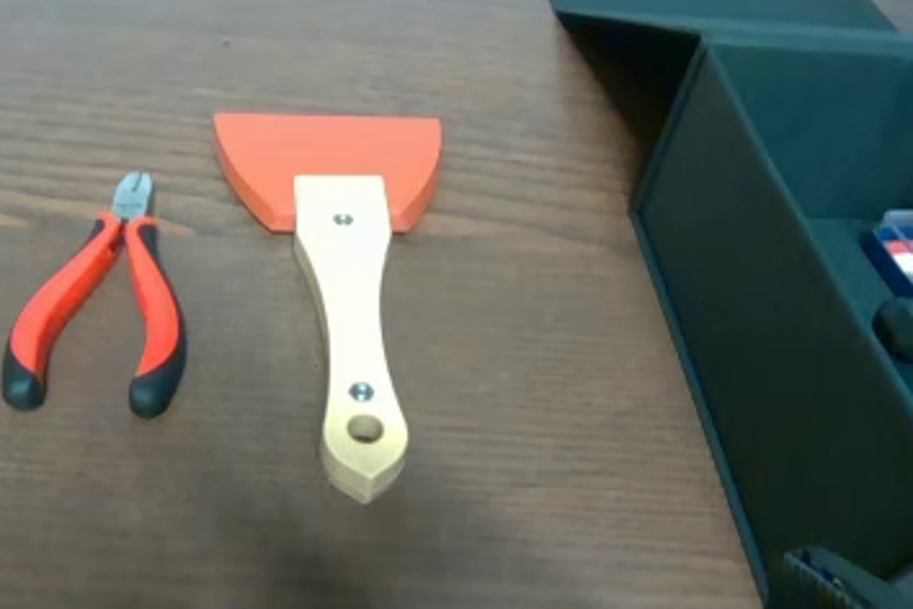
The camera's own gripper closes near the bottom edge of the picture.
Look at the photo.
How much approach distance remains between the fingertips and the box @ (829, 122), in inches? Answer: 9.3 in
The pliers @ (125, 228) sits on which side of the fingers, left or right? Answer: left
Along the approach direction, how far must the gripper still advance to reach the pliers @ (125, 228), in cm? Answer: 20.7 cm
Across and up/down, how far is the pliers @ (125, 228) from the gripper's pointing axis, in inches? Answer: 3.3 in to the left; 1.5 in down
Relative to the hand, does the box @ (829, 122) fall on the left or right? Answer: right
